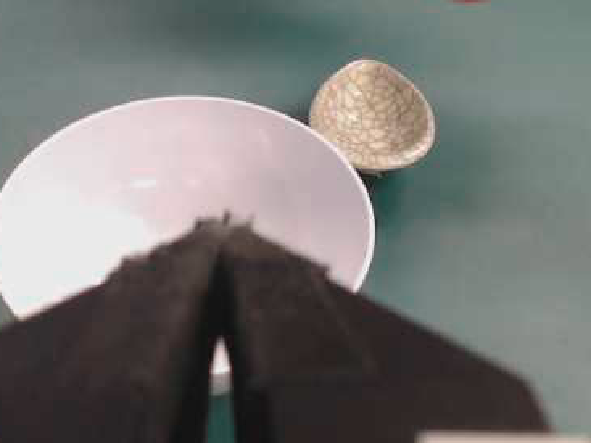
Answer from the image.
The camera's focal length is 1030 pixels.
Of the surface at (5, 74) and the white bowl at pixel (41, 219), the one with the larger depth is the surface at (5, 74).
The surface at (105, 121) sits 46.9 cm from the camera.
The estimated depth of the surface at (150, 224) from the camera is 47.3 cm.
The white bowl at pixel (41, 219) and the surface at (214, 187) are 8.5 cm apart.
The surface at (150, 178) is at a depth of 48.2 cm.
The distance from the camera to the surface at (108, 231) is 46.7 cm.
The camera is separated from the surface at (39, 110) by 54.0 cm.
